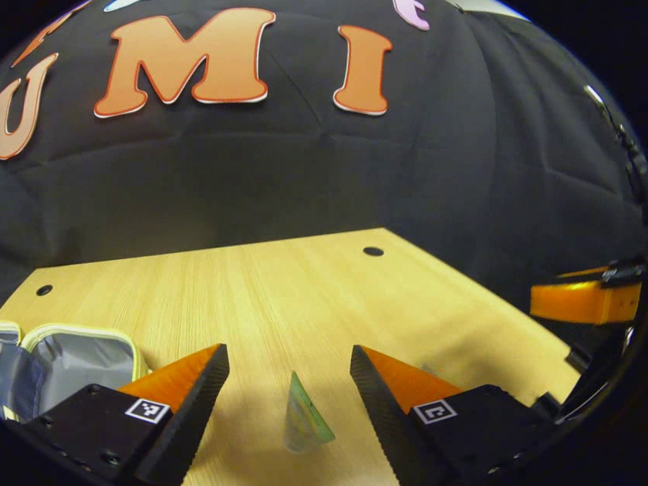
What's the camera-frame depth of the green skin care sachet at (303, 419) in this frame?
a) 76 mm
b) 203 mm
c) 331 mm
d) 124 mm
b
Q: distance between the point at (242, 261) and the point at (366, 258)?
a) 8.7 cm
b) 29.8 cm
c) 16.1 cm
b
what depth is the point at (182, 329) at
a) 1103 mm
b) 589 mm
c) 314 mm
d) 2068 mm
c
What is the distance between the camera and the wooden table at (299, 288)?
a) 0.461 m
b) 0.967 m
a
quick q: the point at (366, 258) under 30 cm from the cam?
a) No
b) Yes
a
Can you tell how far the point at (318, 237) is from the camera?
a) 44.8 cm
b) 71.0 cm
b
